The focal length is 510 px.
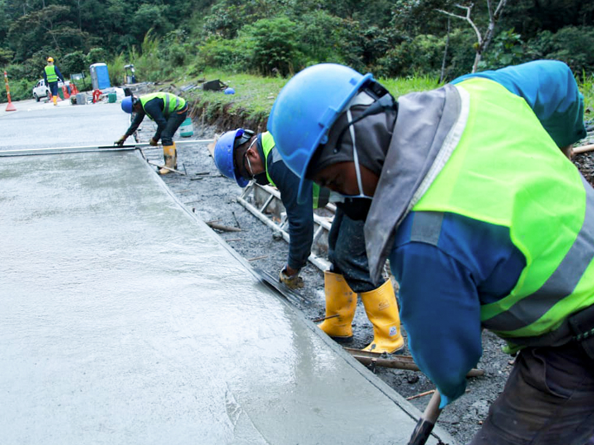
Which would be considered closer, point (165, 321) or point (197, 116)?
point (165, 321)

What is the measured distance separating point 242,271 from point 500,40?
5.55 meters

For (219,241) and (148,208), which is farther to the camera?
(148,208)

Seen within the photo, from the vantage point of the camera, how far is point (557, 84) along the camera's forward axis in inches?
61.7

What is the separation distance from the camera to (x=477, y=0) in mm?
14991

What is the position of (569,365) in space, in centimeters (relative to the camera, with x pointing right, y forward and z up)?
(65, 123, -34)

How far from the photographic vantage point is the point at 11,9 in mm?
46238

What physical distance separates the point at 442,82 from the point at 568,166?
1056 cm

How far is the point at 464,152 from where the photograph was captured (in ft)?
3.50

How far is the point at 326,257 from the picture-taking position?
4234 mm

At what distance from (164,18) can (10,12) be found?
48.5 ft

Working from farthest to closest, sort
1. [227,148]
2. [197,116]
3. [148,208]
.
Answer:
[197,116]
[148,208]
[227,148]

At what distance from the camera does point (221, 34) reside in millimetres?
21913

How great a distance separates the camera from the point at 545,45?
14.7 metres

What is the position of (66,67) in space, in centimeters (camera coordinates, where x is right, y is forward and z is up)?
(-1645, 3669, 1106)

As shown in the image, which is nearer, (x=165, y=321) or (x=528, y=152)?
(x=528, y=152)

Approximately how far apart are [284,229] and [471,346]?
145 inches

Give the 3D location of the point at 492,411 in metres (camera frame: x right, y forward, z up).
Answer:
(0.52, 1.37, -0.51)

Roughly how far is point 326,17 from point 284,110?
1765 centimetres

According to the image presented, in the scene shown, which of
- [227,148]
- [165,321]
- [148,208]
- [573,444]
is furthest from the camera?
[148,208]

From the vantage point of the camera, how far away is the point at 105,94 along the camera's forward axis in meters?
21.0

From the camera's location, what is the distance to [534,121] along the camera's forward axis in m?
1.24

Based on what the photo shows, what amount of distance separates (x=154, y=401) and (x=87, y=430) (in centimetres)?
26
